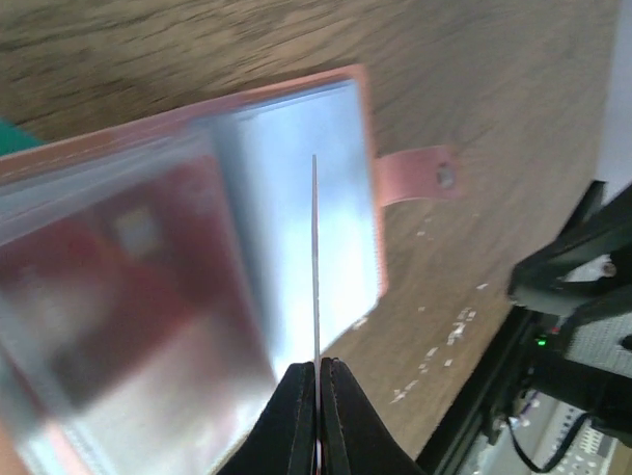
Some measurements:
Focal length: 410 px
> Given 0.5 metres, is pixel (515,190) nearer the camera than that? Answer in JSON.
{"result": true}
> How distant is pixel (65,363) from pixel (57,240)? Measure in meters. Answer in JSON.
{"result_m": 0.026}
> Pixel (274,93) is how far from pixel (515,190)? Measure in meters. Answer in JSON.
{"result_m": 0.256}
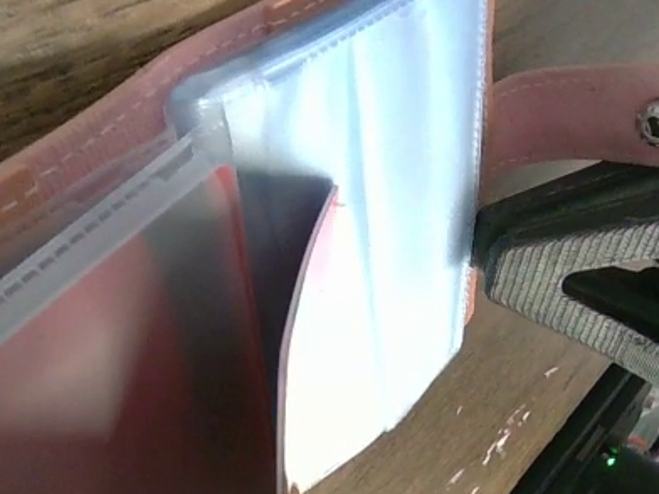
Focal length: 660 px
> Given 0.047 metres, is pixel (199,93) nearer the camera than that? Answer in JSON.
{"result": false}
> How distant is pixel (439,229) from pixel (476,74)? Measure in meters. Answer in JSON.
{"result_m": 0.031}
> Pixel (416,51) is how far from pixel (637,452)? Measure in meters. Answer in JSON.
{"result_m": 0.400}
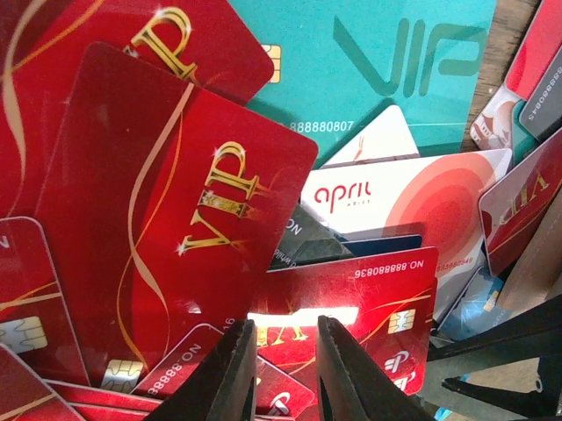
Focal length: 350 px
> Given 0.2 metres, is pixel (365,82) nearer the camera than that? Answer in JSON.
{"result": true}
> How distant is pixel (54,131) from pixel (198,69)? Measure in meters. Answer in JSON.
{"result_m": 0.031}
> Pixel (365,255) is how far from pixel (203,82)? Measure in meters. Answer in JSON.
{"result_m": 0.071}
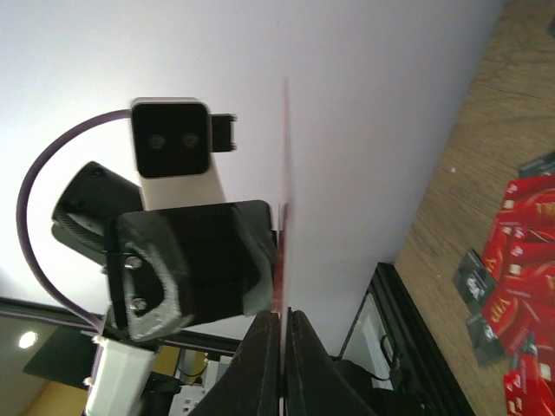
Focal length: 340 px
> Given 0.2 metres, is pixel (427,319) nearer the camera than that? Answer in JSON.
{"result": false}
> How distant is pixel (410,246) from pixel (473,55)? Measure in meters. Answer in JSON.
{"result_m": 0.321}
> Pixel (524,109) is how far from pixel (427,319)? Measure in meters. Answer in JSON.
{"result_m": 0.294}
